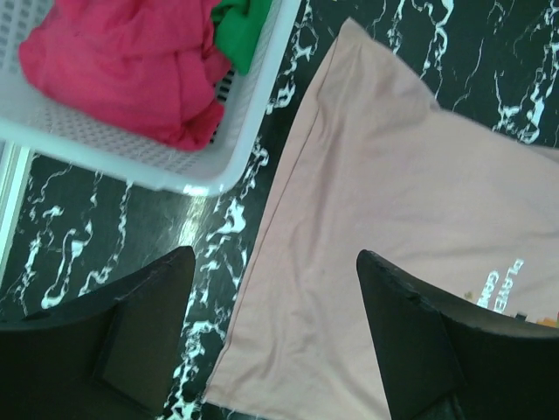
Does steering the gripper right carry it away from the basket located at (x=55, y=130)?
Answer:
yes
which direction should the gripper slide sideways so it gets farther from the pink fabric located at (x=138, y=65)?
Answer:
right
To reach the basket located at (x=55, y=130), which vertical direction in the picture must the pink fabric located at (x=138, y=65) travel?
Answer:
down
